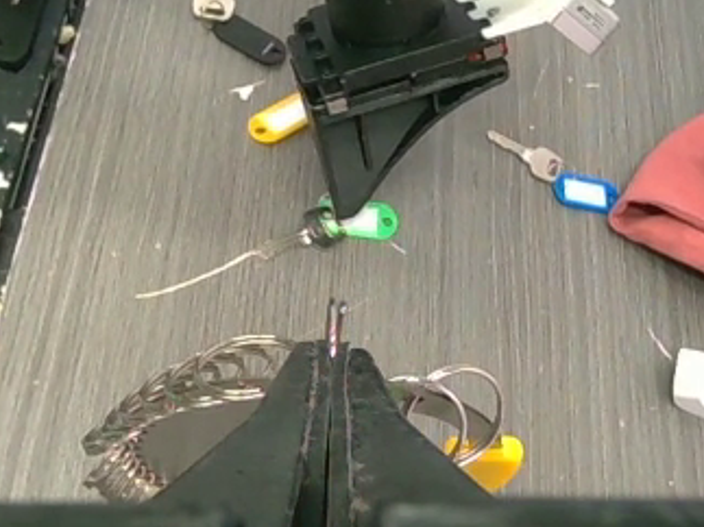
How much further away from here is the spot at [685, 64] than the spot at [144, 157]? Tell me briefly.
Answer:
161 mm, approximately.
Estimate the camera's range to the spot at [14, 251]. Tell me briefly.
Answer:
Close to 424 mm.
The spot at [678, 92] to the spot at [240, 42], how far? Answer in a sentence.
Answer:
It comes to 317 mm.
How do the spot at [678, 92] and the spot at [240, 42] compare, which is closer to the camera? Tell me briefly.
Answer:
The spot at [240, 42], by the look of it.
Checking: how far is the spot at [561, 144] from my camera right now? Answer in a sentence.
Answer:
The spot at [561, 144] sits about 558 mm away.
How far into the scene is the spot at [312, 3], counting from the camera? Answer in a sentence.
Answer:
I'd estimate 543 mm.
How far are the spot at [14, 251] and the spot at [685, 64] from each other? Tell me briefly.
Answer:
Roughly 479 mm.
